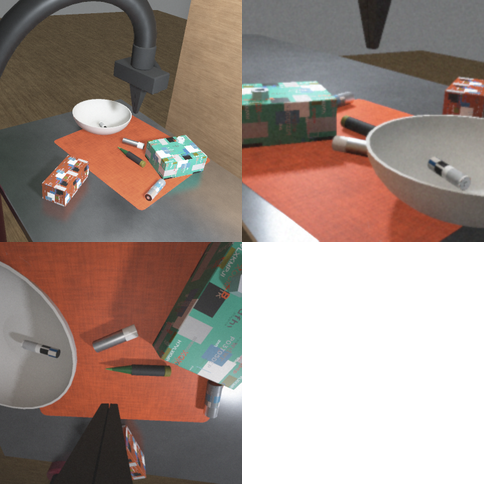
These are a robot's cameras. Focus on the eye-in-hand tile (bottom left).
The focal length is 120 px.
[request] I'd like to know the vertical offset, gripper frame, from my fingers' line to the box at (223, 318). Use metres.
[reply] 0.050 metres up
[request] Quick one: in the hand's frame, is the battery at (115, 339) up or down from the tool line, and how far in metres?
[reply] 0.020 metres up
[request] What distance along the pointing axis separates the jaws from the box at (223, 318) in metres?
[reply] around 0.067 metres
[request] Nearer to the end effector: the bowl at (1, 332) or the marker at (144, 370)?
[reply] the marker
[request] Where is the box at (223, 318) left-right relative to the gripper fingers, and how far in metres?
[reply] 0.104 metres right
